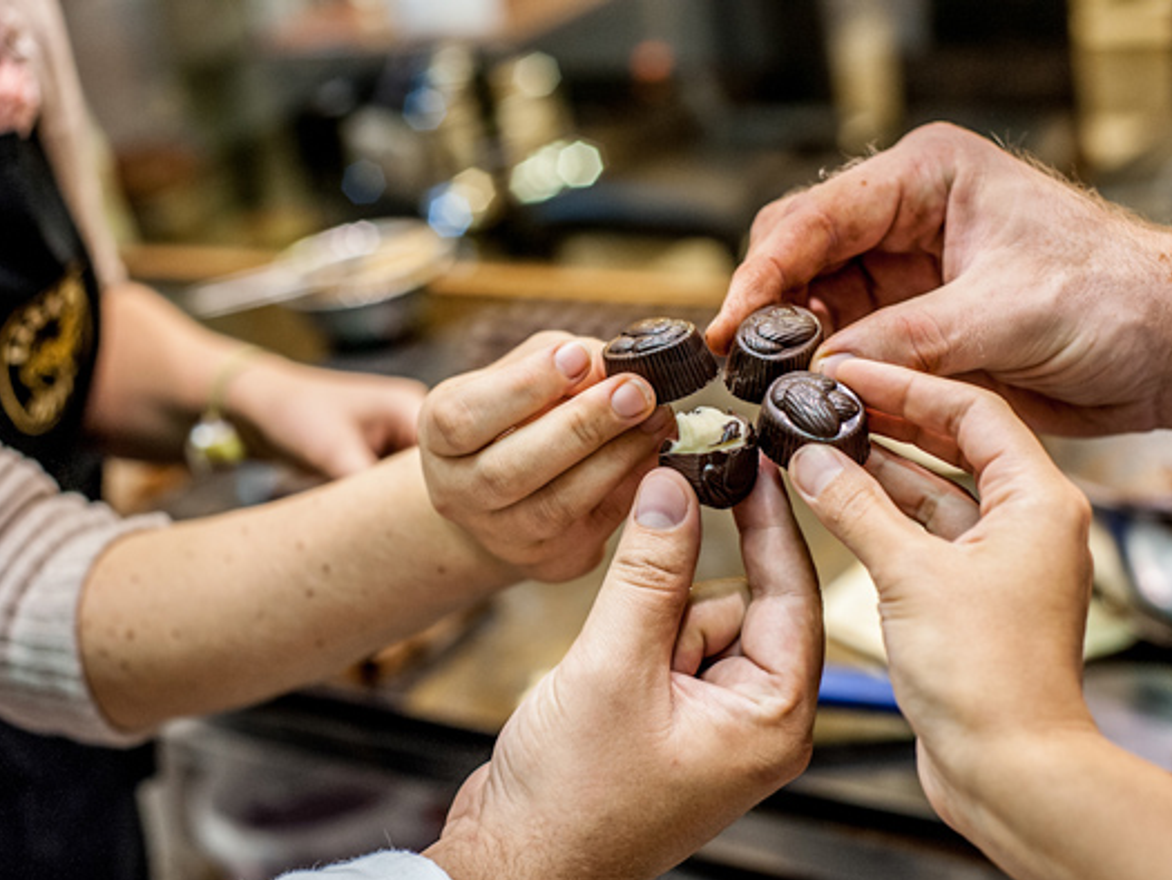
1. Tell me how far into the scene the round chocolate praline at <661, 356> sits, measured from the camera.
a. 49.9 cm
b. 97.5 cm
a
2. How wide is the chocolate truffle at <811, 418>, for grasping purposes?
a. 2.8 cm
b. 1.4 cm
a
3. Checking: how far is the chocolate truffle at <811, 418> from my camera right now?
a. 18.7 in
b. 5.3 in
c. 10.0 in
a
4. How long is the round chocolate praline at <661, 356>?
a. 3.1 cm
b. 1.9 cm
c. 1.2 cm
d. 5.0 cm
a
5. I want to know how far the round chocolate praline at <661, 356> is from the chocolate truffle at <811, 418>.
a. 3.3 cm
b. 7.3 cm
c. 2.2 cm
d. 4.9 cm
d
